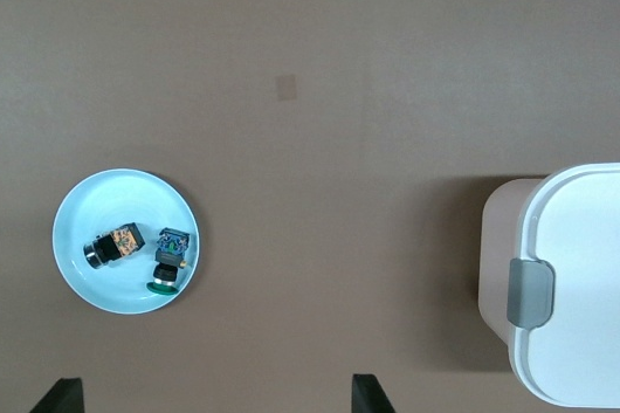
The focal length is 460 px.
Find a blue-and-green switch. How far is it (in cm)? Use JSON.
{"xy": [170, 260], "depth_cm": 55.4}
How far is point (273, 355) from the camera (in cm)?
59.7
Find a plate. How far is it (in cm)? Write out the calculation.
Position in the image: (105, 200)
Edge pixels: (73, 188), (179, 294)
Span in pixels = √((179 − 73)² + (294 − 188)²) = 150 px
Actual span ≈ 18.6 cm
Distance = focal length × actual span ÷ span in pixels = 460 × 18.6 ÷ 150 = 57.0 cm
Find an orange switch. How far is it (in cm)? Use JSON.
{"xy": [114, 246], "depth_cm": 55.3}
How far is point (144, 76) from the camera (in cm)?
55.0
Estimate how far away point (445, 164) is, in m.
0.554
